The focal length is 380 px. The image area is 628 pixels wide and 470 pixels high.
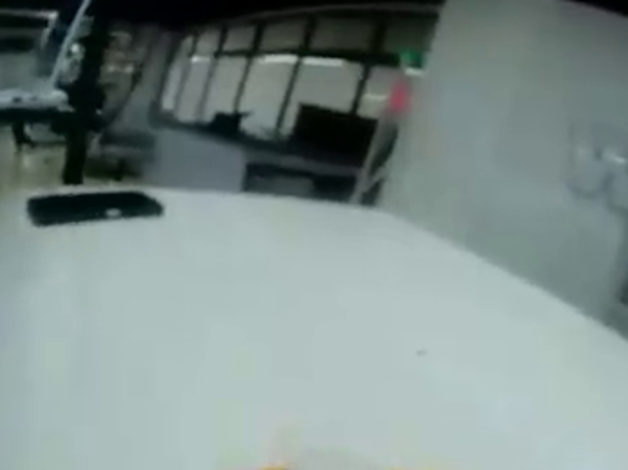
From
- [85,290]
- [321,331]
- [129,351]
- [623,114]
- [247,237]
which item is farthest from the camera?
[623,114]

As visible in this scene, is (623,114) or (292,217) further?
(623,114)

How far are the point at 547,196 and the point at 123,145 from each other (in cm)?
311.7

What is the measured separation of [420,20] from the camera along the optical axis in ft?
10.728

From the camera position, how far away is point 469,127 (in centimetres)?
245.2

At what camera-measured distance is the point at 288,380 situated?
0.223 metres

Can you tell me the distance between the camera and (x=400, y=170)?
272.2cm

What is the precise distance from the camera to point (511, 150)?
91.46 inches

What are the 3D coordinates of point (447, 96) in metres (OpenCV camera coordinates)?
(0.935, -1.019, 2.520)

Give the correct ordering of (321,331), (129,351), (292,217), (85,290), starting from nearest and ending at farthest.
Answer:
(129,351) → (85,290) → (321,331) → (292,217)

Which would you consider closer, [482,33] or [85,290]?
[85,290]

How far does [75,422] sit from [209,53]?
18.716 feet

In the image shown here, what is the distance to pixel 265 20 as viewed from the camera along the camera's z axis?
4.385m

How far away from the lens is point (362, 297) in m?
0.397

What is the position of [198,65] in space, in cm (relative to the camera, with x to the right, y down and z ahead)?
(-166.9, -252.2, 507.3)

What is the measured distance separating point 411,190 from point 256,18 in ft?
11.312

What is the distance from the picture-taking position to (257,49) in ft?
14.623

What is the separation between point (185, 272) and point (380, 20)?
4002 mm

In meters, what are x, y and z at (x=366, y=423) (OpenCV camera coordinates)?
(0.030, 0.108, 0.201)

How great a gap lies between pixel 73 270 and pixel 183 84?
576.0 centimetres

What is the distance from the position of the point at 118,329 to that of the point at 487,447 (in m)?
0.252

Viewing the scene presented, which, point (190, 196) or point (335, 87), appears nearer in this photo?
point (190, 196)

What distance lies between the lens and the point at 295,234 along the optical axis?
0.565 meters
